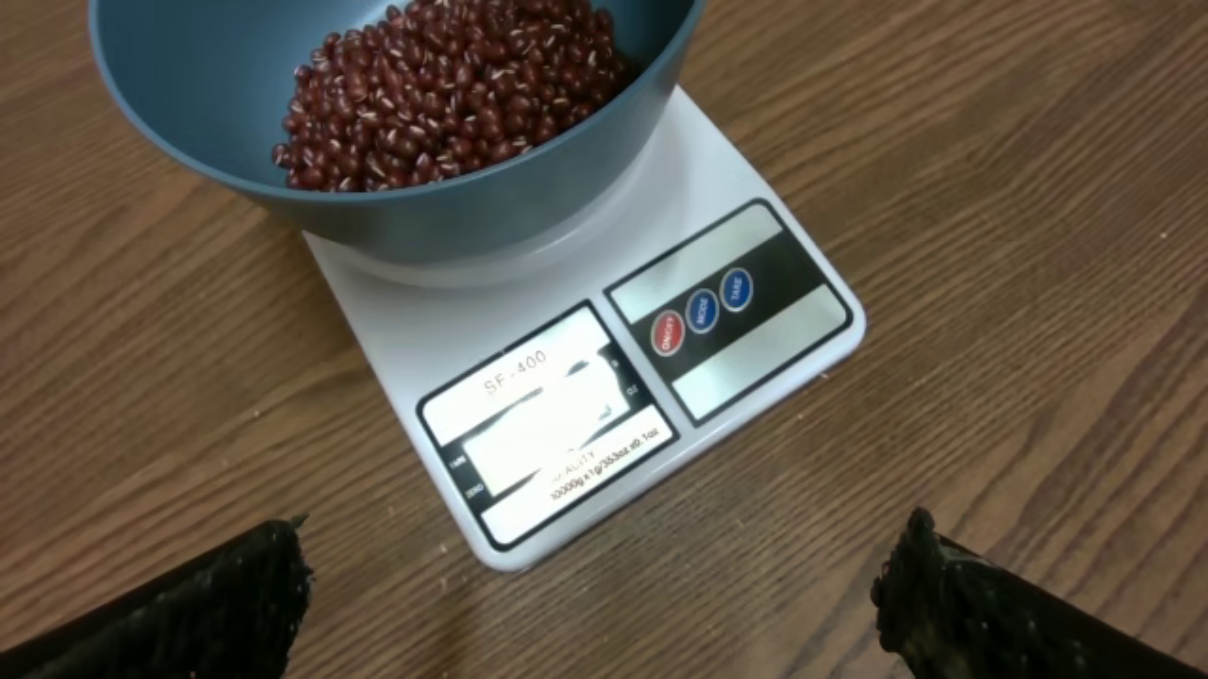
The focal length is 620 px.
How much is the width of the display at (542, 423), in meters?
0.068 meters
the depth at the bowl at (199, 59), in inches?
7.4 inches
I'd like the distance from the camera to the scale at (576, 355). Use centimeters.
20.4 centimeters
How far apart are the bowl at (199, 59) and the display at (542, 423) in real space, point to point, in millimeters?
155 millimeters
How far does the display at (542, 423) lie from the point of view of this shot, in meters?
0.198 meters
